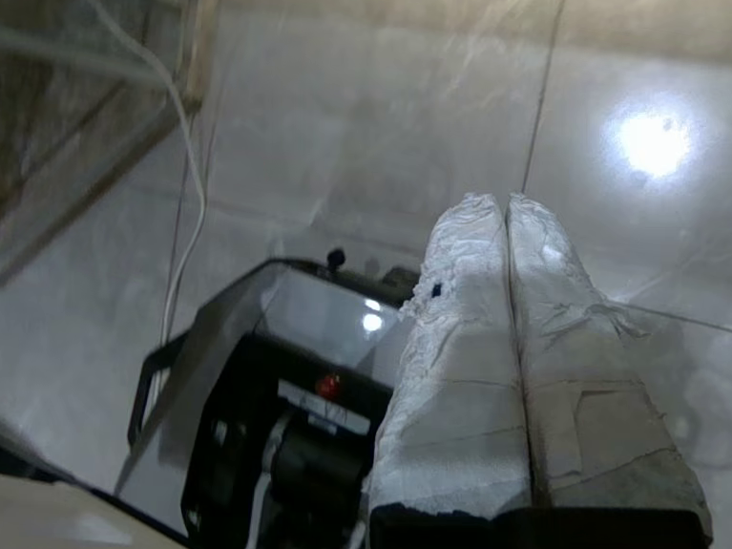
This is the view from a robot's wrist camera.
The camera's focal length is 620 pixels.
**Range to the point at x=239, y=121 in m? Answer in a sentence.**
It's 1.067 meters away.

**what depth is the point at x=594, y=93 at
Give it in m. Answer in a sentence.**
I'd say 0.808 meters.

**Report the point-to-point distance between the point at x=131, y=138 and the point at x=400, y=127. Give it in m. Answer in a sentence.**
My estimate is 0.479 meters.

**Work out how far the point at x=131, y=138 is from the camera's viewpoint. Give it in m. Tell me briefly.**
About 1.103 meters from the camera.

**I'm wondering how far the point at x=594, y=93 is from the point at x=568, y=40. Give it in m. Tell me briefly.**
Approximately 0.083 meters.

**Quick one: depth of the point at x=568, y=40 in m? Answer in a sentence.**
That's 0.816 meters.

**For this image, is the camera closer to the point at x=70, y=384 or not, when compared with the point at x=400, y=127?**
No.

